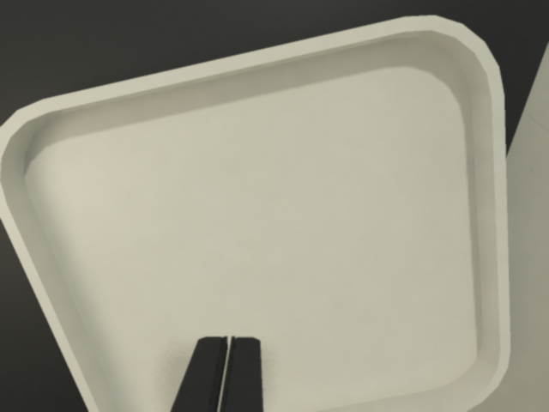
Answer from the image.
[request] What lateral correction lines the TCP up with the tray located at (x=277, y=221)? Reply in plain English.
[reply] About 15 mm to the right.
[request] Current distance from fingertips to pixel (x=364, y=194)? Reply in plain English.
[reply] Distance is 134 mm.
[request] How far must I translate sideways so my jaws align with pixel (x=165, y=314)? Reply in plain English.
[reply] Probably 57 mm to the left.
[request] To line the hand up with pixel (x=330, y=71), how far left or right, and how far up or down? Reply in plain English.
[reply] Adjust 44 mm to the right and 77 mm up.
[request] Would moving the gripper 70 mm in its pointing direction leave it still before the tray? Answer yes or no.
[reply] yes
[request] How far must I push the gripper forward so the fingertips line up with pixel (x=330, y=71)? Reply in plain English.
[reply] Around 118 mm forward.
